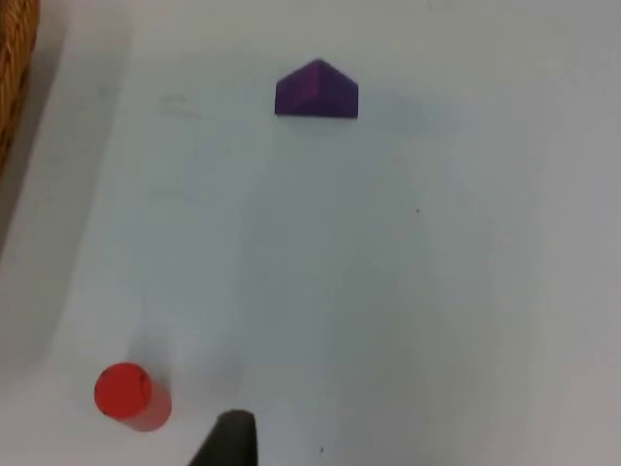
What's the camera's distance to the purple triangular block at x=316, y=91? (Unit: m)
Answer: Maybe 0.441 m.
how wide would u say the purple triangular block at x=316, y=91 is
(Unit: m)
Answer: The purple triangular block at x=316, y=91: about 0.038 m.
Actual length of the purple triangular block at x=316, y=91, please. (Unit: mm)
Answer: Looks like 58 mm.
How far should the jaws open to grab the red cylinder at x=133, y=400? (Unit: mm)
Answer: The red cylinder at x=133, y=400: about 27 mm.
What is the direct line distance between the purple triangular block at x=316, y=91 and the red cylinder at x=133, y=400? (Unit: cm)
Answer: 23.7 cm or so.
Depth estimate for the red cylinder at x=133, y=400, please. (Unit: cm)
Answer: I'd estimate 33.1 cm.
